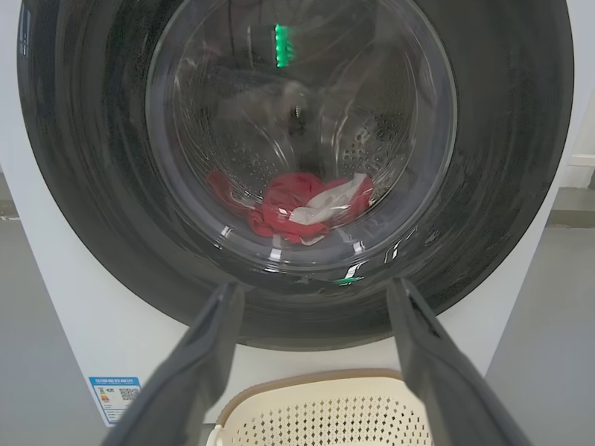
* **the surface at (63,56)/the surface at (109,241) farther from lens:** the surface at (109,241)
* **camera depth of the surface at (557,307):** 79.6 cm
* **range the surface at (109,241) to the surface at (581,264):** 114.7 cm
